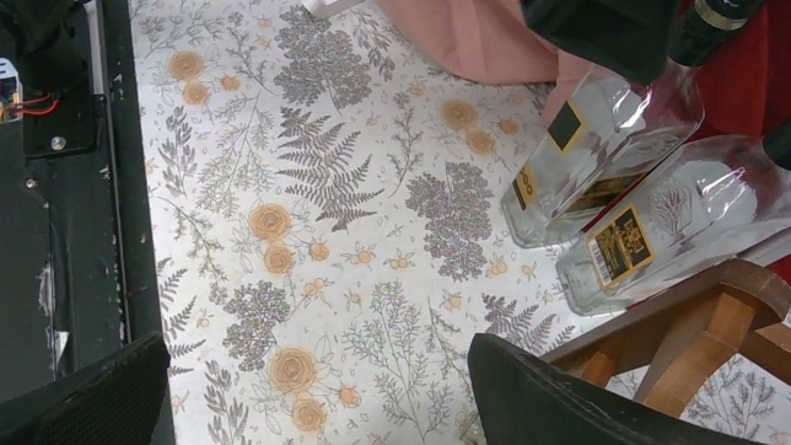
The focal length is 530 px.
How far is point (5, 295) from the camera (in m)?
0.485
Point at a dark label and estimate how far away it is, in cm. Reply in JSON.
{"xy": [619, 250], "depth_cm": 41.1}
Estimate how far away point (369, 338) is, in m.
0.485
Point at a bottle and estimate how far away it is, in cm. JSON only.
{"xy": [717, 200], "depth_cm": 32.8}
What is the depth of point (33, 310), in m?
0.482
